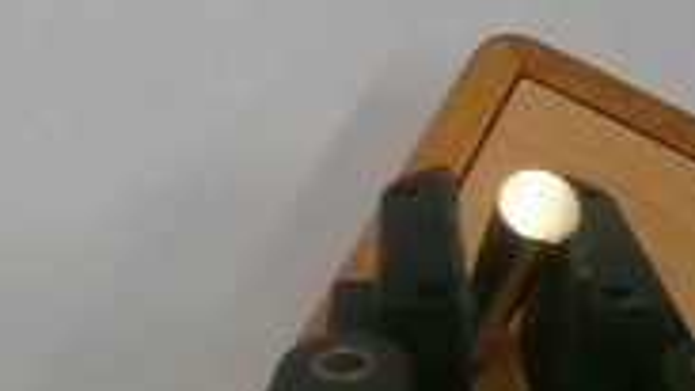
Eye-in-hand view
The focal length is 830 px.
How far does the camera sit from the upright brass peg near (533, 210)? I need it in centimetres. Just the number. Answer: 8.7
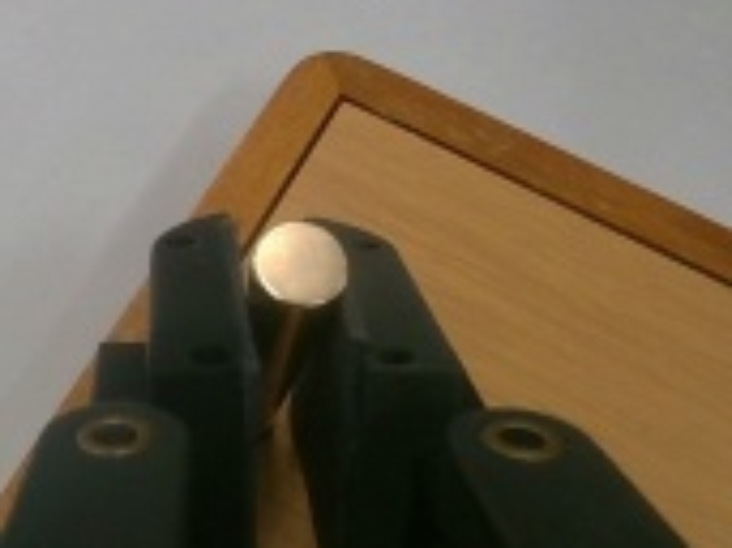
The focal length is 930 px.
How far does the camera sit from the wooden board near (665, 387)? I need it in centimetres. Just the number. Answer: 12.6
